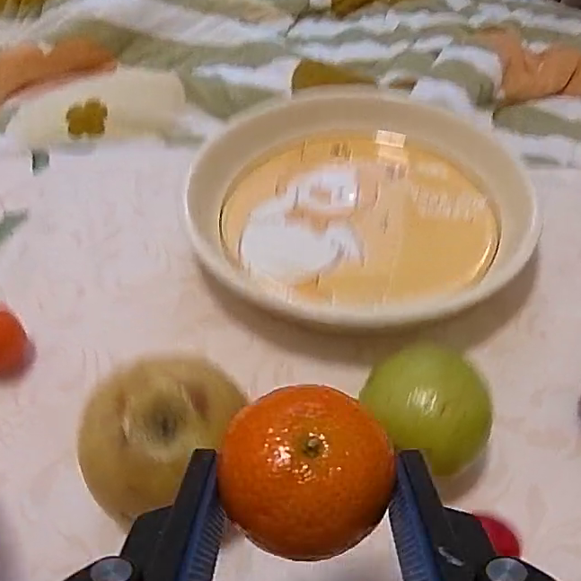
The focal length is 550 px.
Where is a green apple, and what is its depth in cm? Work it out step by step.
Pixel: (434, 408)
Opposite edges: (395, 354), (474, 460)
Span in the image = sqrt((474 - 395)**2 + (460 - 354)**2) = 132 px
Physical span ~ 5.1 cm
Distance from the camera = focal length * physical span / span in the image = 550 * 5.1 / 132 = 21.2 cm
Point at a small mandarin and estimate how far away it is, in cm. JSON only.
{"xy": [306, 469], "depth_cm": 10.3}
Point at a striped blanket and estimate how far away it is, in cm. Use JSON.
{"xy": [32, 93], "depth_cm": 76.7}
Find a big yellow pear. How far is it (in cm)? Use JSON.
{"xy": [149, 447], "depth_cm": 17.9}
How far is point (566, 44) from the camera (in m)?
0.843
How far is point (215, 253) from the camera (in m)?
0.287
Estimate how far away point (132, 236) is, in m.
0.325
